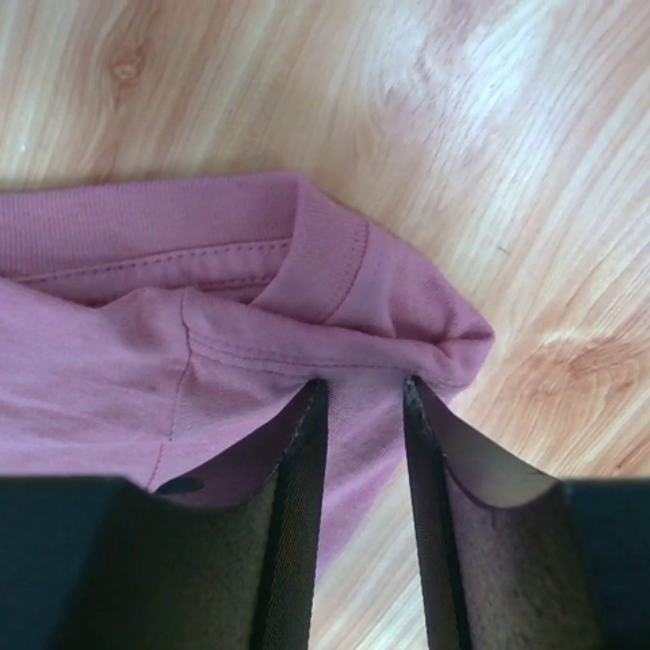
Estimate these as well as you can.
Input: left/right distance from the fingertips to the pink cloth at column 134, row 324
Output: Left: 2.3 in
